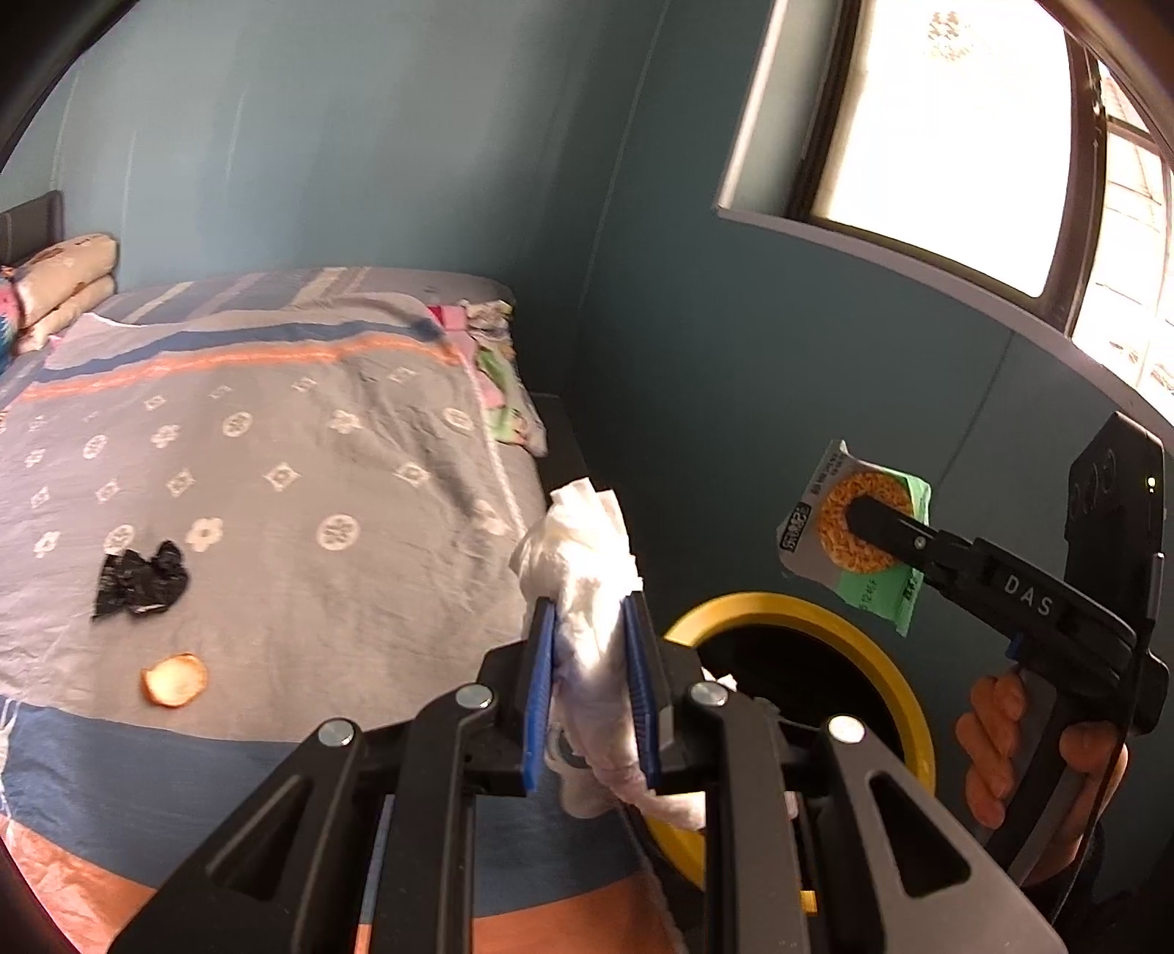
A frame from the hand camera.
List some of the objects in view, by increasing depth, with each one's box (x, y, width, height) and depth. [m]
1. yellow black trash bin: [646, 592, 290, 295]; 0.372 m
2. colorful folded cloth: [429, 301, 118, 156]; 0.884 m

